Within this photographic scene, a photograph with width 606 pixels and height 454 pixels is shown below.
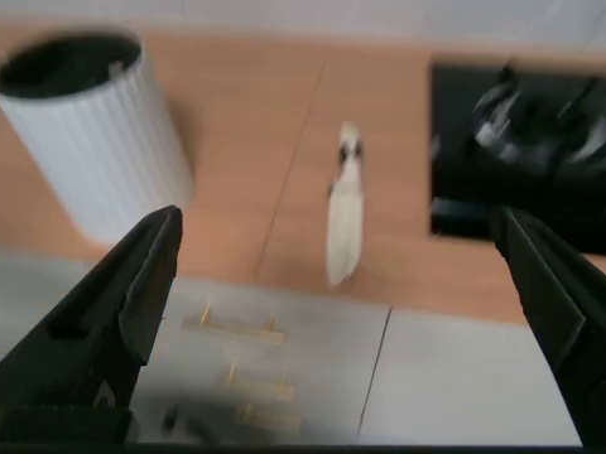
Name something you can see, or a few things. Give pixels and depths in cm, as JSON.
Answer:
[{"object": "knife", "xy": [344, 216], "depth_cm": 49.8}, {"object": "holder", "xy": [96, 126], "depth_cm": 37.2}]

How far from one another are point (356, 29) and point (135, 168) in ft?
1.891

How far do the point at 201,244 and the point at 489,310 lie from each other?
333 millimetres

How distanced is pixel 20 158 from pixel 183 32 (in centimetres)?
44.2

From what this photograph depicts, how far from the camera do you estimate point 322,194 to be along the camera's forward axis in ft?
1.774

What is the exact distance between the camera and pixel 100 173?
39.9cm

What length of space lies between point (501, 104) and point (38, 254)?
27.34 inches

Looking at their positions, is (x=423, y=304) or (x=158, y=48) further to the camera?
(x=158, y=48)

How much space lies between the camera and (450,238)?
0.484 metres

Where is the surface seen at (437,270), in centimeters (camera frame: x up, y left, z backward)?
(-4.9, -15.0, -45.8)

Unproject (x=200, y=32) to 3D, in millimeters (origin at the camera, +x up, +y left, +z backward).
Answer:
(417, 220, -875)

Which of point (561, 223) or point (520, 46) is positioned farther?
point (520, 46)

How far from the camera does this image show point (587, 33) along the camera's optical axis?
0.729 m

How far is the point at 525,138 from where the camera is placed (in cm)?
58.8

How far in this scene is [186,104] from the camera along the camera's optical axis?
0.696 metres

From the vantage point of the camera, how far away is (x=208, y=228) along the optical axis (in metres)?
0.512

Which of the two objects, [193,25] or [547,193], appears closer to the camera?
[547,193]

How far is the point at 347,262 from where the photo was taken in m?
0.458
